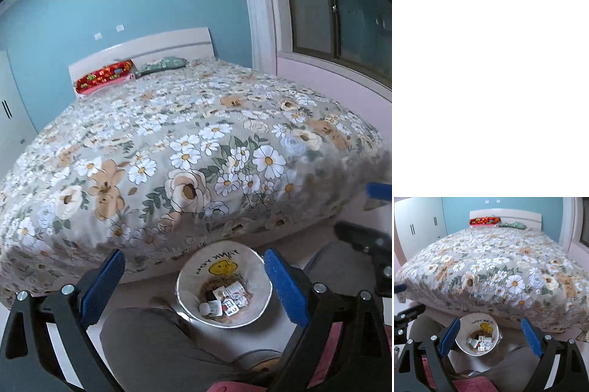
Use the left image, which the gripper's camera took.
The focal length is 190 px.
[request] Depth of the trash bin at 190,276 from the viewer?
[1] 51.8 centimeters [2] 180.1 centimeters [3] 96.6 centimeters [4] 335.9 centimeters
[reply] 1
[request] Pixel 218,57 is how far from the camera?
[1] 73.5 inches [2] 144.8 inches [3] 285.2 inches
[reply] 1
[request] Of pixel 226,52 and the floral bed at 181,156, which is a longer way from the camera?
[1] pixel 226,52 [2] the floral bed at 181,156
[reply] 1
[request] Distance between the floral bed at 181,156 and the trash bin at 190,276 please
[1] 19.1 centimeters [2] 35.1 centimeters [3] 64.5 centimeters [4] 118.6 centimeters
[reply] 2
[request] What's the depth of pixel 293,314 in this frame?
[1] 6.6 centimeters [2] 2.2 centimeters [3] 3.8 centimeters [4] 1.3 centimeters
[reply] 1
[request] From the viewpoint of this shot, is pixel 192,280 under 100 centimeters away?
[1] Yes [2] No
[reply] 1
